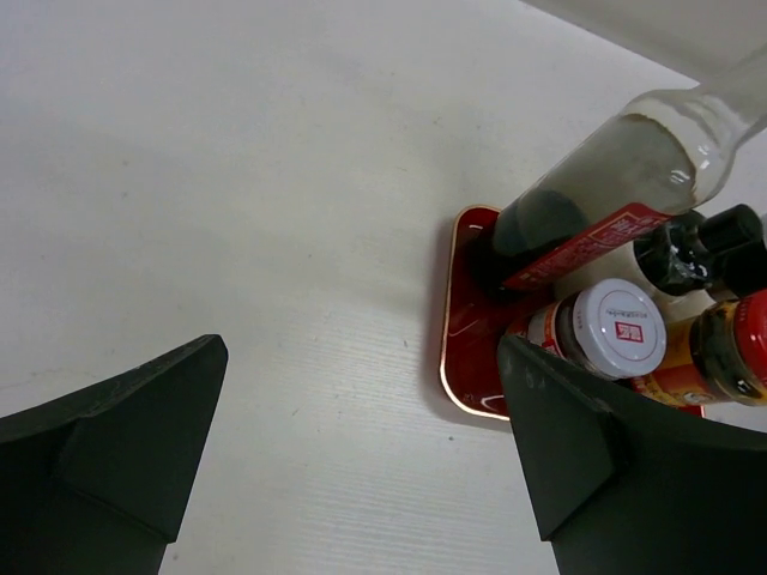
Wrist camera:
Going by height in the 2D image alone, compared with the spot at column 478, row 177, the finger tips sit lower.
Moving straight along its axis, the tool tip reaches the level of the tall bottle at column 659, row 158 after 11 cm.
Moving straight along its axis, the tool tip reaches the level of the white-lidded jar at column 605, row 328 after 8 cm.
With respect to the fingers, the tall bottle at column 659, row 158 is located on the right.
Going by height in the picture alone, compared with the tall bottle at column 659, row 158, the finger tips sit lower.
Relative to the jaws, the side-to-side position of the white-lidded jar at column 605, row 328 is 14 cm to the right.
